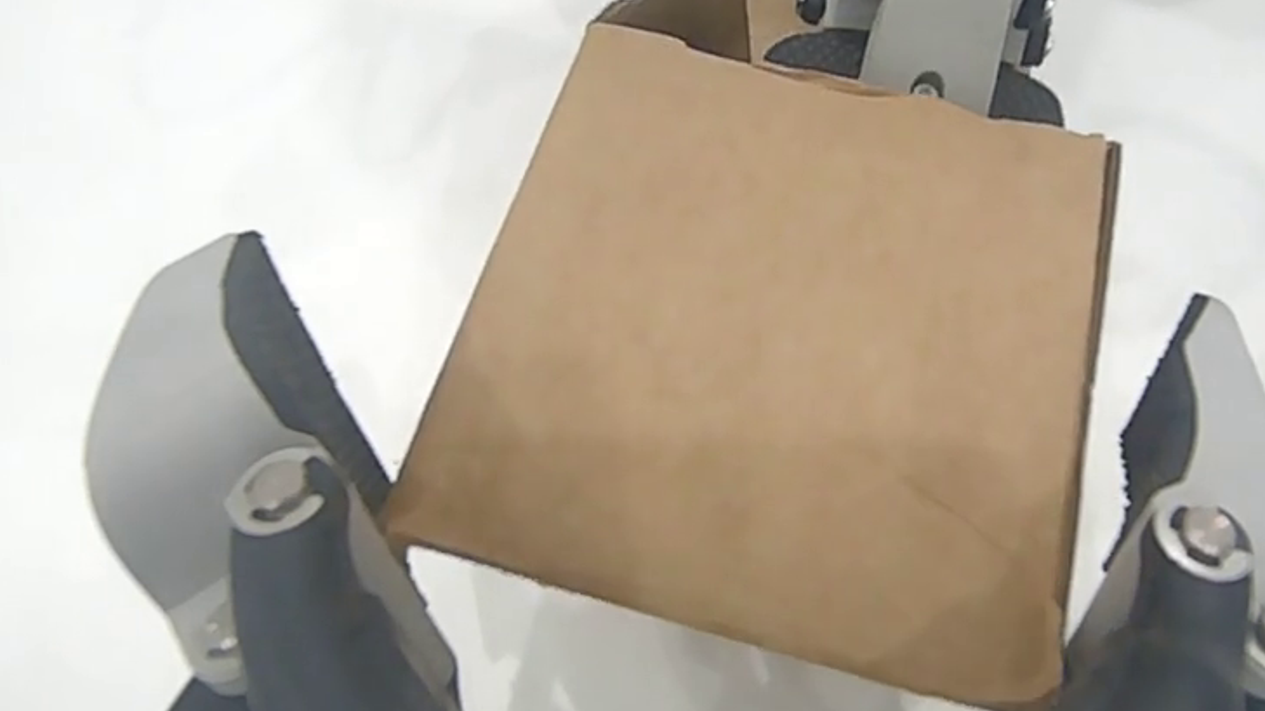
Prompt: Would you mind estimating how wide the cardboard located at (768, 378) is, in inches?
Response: 3.2 in

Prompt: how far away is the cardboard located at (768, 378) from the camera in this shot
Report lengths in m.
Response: 0.108 m

